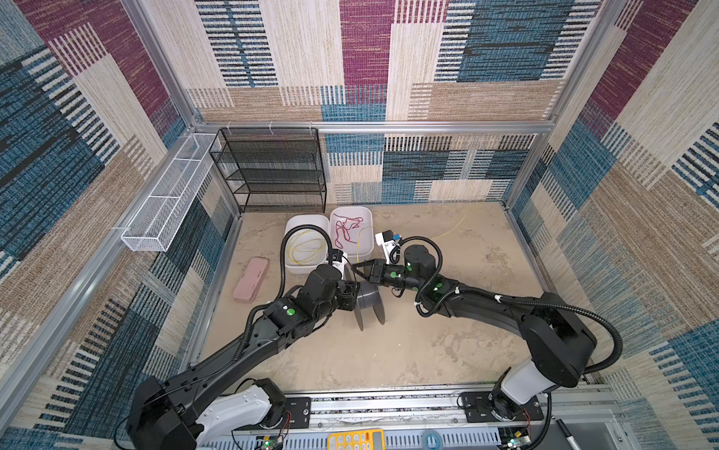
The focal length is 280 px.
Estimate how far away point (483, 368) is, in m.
0.815
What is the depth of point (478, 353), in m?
0.843
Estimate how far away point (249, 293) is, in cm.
94.0
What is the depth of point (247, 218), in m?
1.194
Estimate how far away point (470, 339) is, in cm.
86.9
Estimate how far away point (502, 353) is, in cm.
84.1
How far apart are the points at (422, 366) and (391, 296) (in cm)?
25.9
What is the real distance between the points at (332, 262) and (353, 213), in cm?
49.2
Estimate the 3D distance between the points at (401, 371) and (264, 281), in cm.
54.5
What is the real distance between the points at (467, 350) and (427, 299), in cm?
32.7
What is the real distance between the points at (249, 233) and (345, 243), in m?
0.394
